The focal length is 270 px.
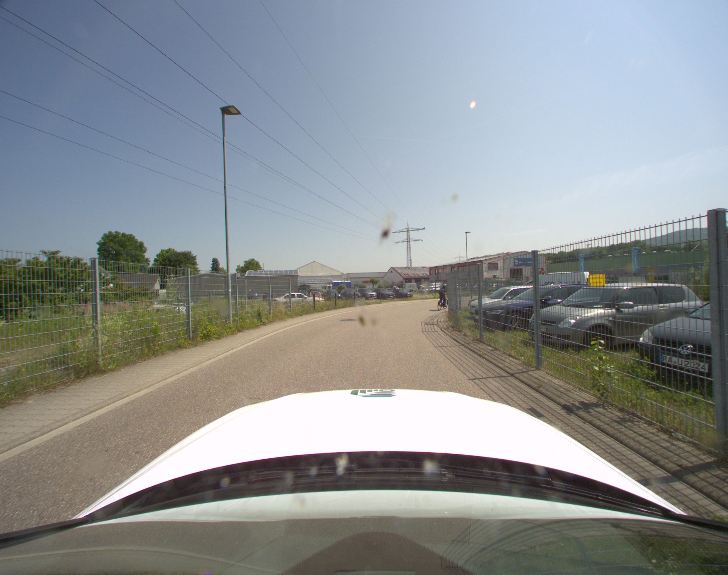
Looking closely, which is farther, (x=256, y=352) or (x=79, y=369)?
(x=256, y=352)

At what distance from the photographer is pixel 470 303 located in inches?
320

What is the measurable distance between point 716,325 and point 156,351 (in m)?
8.85

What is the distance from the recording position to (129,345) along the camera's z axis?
5.28 m

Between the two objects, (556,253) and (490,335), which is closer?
(556,253)

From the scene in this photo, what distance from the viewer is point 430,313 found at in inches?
628

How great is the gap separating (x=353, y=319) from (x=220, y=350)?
7.23m

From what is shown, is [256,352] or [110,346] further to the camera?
[256,352]

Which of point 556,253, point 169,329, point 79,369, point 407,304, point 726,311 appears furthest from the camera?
point 407,304

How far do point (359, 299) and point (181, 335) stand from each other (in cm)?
1544

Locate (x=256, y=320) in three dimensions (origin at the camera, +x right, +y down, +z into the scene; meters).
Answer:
(-4.45, 1.36, 10.74)

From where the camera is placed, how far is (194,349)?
685cm

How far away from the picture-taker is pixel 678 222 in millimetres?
2470

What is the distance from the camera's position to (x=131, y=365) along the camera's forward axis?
5429 mm

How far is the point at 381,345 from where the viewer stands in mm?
7249

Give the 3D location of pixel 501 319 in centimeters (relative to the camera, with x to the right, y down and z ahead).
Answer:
(296, 74, 607)

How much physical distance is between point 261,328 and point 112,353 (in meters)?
5.07

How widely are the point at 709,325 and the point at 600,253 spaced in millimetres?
1283

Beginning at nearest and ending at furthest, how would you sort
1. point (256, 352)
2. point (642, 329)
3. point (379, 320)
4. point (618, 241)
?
point (642, 329), point (618, 241), point (256, 352), point (379, 320)

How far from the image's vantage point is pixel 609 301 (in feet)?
10.9

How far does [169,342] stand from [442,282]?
227 feet

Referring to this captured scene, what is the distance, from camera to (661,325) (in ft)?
8.89

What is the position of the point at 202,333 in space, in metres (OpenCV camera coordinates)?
(-4.86, 1.38, 7.95)
